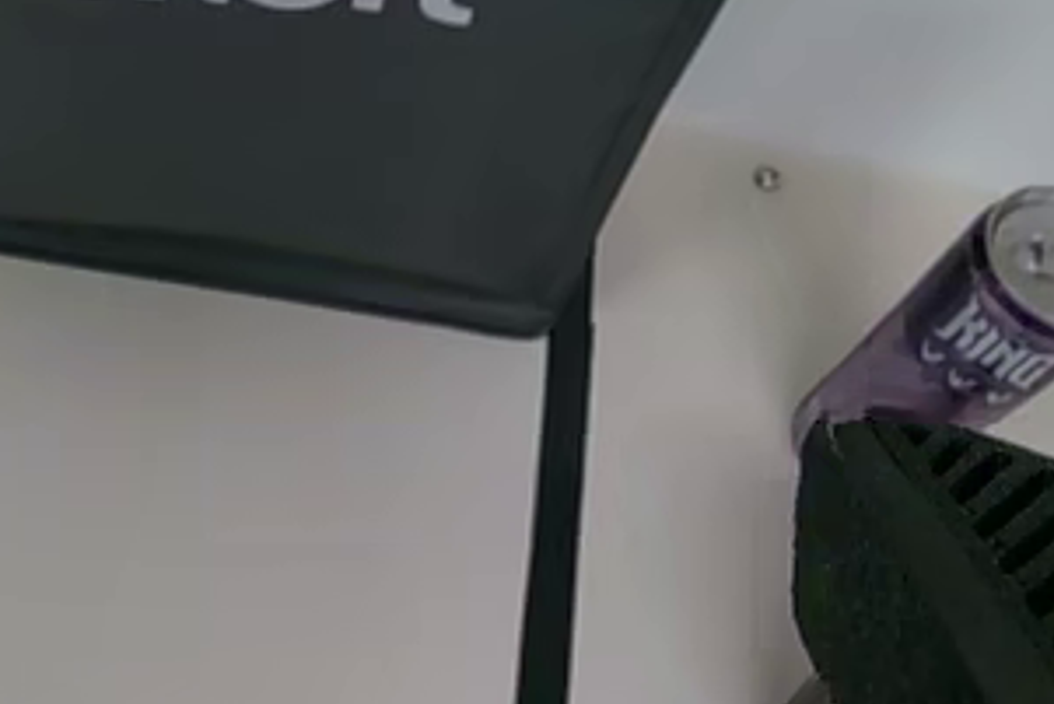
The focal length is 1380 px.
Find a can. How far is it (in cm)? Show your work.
Pixel: (1034, 288)
Endpoints: (913, 288), (1027, 402)
Span in pixels = sqrt((1027 - 913)^2 + (402 - 288)^2) = 161 px
True span: about 5.3 cm
Depth = focal length * true span / span in pixels = 1380 * 5.3 / 161 = 45.4 cm
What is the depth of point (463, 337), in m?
0.564
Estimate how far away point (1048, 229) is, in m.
0.446
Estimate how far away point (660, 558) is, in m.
0.534
